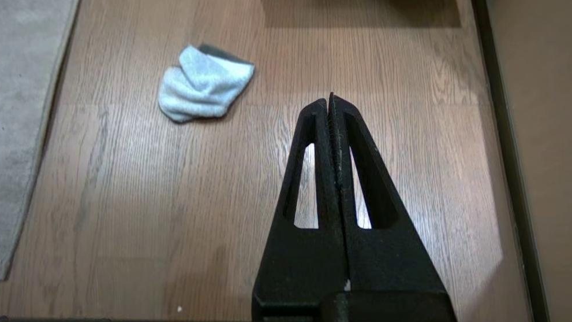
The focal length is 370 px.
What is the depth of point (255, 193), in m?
0.69
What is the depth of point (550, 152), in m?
0.59
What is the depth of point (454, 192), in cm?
69.5
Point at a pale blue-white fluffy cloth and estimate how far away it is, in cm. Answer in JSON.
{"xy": [203, 84], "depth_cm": 72.0}
